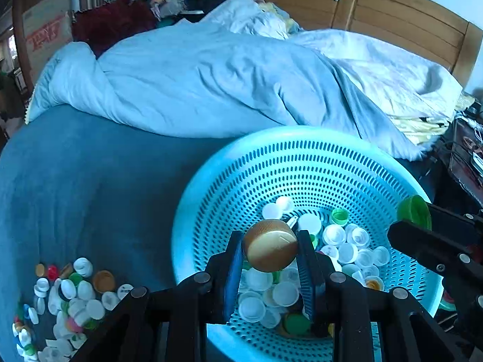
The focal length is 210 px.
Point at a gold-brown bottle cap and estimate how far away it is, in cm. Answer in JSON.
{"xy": [271, 246], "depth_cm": 10.7}
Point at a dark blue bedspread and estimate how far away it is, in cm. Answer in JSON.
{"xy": [87, 178], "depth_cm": 37.3}
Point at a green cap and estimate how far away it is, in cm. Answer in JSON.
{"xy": [413, 211], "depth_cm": 10.3}
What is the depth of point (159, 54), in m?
0.672
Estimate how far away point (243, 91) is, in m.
0.488
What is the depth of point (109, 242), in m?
0.290
